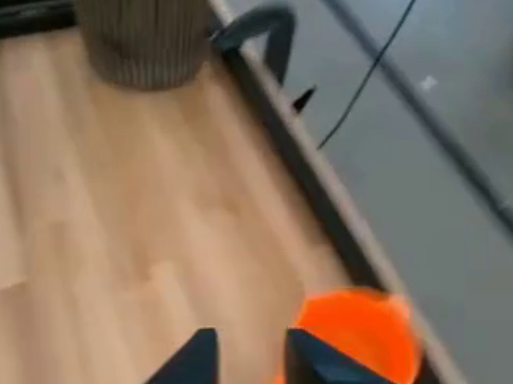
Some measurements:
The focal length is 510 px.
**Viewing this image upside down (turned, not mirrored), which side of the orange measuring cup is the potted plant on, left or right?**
Right.

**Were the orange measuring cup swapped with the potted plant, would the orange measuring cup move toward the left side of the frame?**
Yes.

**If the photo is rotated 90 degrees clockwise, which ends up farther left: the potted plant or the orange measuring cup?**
The orange measuring cup.

